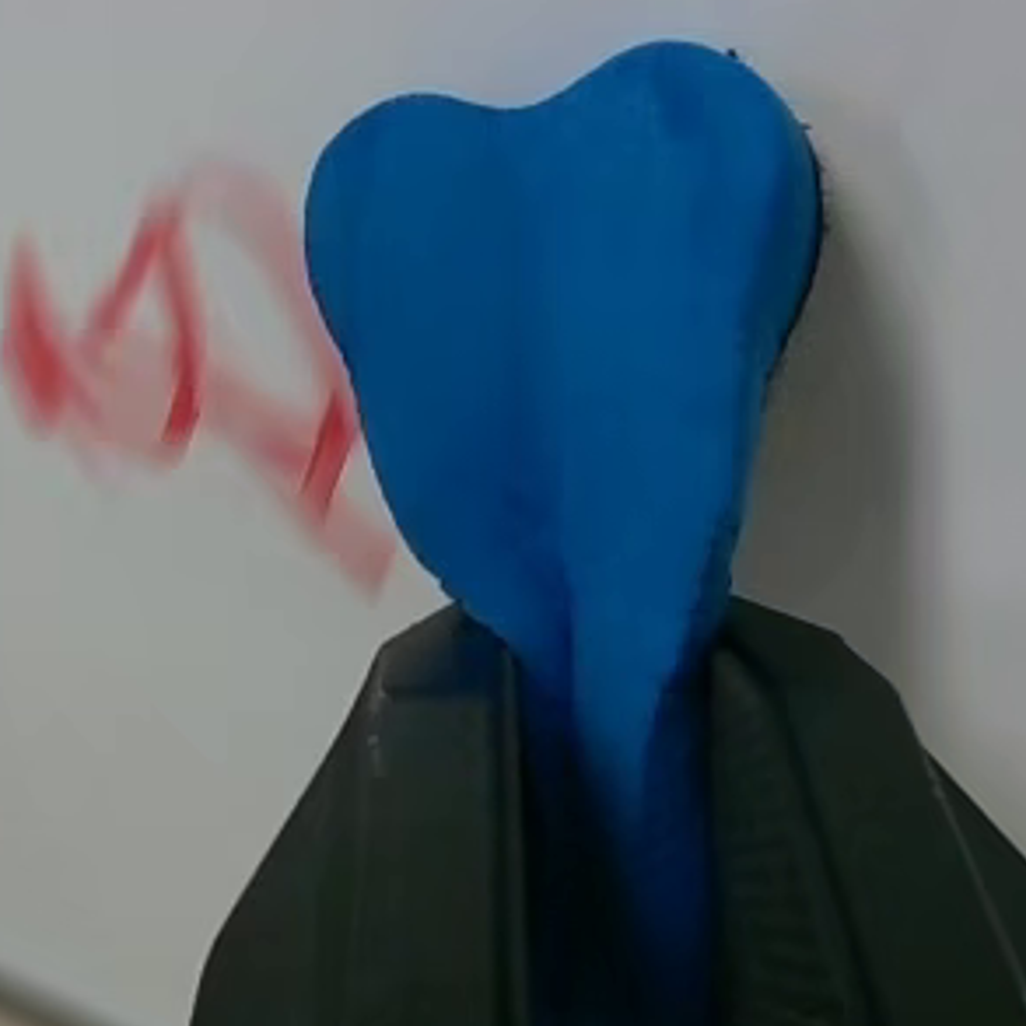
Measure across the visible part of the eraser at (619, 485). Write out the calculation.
Physical span ≈ 5.5 cm
Endpoints: (539, 103), (713, 929)
Apparent span = √((713 - 539)² + (929 - 103)²) = 844 px
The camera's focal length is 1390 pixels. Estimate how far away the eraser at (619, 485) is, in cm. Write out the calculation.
Distance = focal length · physical span / apparent span = 1390 · 5.5 / 844 = 9.1 cm
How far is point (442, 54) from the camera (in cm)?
10.7
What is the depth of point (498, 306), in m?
0.094
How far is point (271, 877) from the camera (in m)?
0.070
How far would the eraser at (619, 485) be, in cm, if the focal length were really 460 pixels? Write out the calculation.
Distance = focal length · physical span / apparent span = 460 · 5.5 / 844 = 3.0 cm
